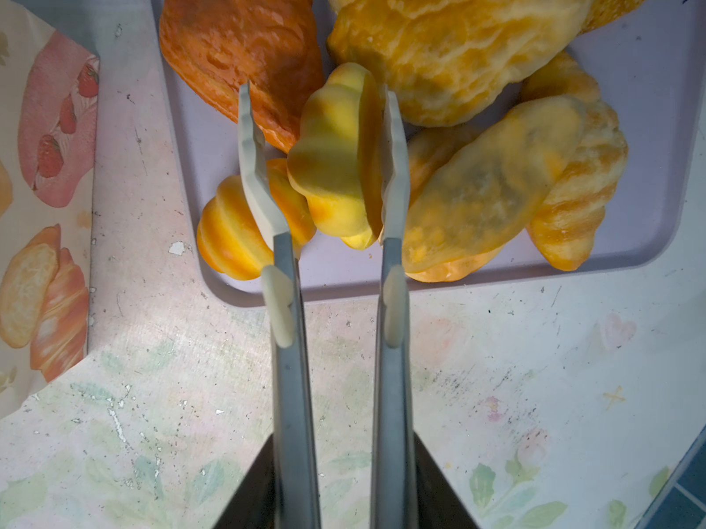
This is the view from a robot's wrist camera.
**Question:** How far does point (653, 320) lie from the point of view of this shot? Reply in plain English.
**Answer:** The depth is 28.9 centimetres.

**Question:** Which one is less deep in the scene, the lilac tray near (641, 91) or the small pale croissant near (334, 174)? Reply in plain English.
**Answer:** The small pale croissant is nearer the lens.

**Question:** How far is point (472, 350) from where the picture was taken? Reply in plain English.
**Answer:** That's 27.1 centimetres.

**Question:** Say the depth of point (589, 269). Reply in plain English.
**Answer:** 26.2 centimetres from the camera.

**Question:** Say the depth of point (208, 39). Reply in plain English.
**Answer:** Estimated at 16.1 centimetres.

**Question:** What distance is there between the small pale croissant near (334, 174) and point (653, 320)? Reply in plain English.
**Answer:** Around 33.1 centimetres, point to point.

**Question:** For point (456, 314) and point (35, 205), which is farther from the camera? Reply in plain English.
**Answer:** Point (456, 314), it's more distant.

**Question:** What is the direct line distance between point (472, 350) and the lilac tray near (641, 91)? Reply in plain English.
**Answer:** Approximately 22.7 centimetres.

